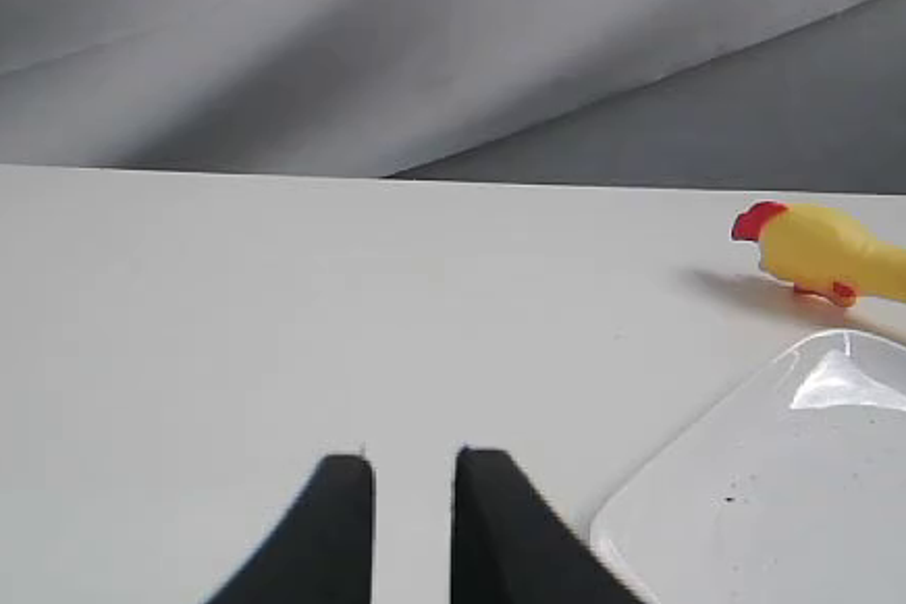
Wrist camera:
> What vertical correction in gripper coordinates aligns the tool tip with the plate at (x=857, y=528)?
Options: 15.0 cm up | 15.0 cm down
15.0 cm down
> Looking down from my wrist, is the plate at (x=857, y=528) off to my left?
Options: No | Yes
No
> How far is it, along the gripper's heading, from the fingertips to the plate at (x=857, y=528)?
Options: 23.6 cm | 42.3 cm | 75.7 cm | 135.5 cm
23.6 cm
